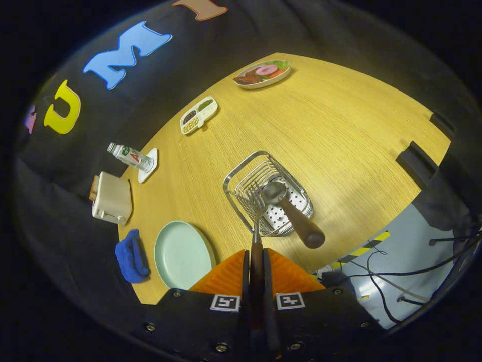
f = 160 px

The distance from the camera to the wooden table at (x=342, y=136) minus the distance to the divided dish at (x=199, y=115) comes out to -280 millimeters.
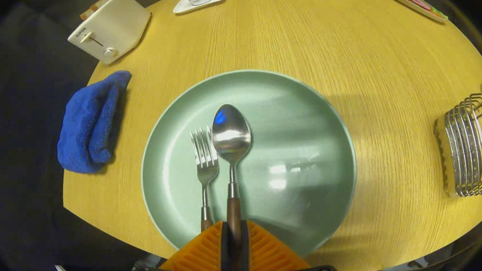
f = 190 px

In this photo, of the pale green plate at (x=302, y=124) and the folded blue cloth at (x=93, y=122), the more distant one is the folded blue cloth.
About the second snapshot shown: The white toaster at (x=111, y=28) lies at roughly 279 millimeters from the camera.
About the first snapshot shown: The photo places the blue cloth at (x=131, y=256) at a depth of 373 millimeters.
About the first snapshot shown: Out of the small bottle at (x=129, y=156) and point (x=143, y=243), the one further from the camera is the small bottle at (x=129, y=156).
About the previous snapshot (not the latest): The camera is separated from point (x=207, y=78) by 618 millimeters.
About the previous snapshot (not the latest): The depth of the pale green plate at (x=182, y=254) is 331 millimeters.
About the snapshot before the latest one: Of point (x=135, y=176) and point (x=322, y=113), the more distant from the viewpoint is point (x=135, y=176).
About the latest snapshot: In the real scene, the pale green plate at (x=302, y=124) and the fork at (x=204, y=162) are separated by 104 millimeters, point to point.
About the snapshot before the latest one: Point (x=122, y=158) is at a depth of 509 millimeters.
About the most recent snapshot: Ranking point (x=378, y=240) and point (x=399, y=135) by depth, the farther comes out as point (x=399, y=135).
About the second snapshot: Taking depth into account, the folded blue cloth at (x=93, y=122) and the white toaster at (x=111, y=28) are 269 millimeters apart.
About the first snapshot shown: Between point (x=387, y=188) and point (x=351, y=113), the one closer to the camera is point (x=387, y=188).
